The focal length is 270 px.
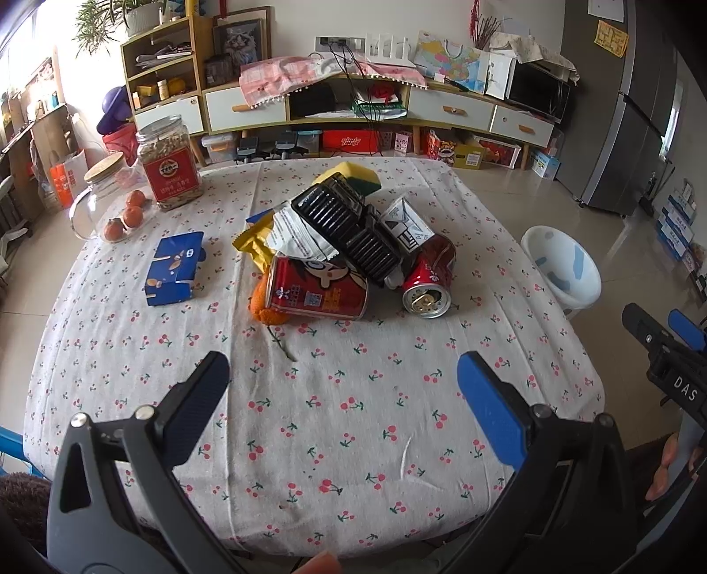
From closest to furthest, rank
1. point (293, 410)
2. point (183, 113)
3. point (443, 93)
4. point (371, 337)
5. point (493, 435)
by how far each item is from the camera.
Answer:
1. point (493, 435)
2. point (293, 410)
3. point (371, 337)
4. point (183, 113)
5. point (443, 93)

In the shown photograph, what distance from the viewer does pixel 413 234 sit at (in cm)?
25.3

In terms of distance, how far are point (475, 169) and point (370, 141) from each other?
0.571 meters

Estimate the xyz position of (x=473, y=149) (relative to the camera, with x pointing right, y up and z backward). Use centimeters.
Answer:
(66.0, 64.8, -115.0)

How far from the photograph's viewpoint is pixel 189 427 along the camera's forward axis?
0.226 ft

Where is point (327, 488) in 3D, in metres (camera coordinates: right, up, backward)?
(-0.012, -0.162, -0.162)

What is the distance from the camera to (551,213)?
1.040 metres

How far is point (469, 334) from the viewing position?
25.7 cm

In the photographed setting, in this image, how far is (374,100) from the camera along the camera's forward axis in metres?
1.058

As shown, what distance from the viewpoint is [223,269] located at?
0.304 m

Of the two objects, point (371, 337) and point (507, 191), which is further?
point (507, 191)

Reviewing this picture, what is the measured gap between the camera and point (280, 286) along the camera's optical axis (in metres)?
0.217

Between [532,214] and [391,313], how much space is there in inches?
45.22

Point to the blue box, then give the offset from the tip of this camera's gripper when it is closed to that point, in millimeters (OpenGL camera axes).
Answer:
(175, 269), offset (-197, 45, -147)

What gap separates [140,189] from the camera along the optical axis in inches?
17.26

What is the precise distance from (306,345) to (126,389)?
0.202 m

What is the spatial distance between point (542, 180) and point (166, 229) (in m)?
1.881

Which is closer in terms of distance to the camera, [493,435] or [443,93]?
[493,435]
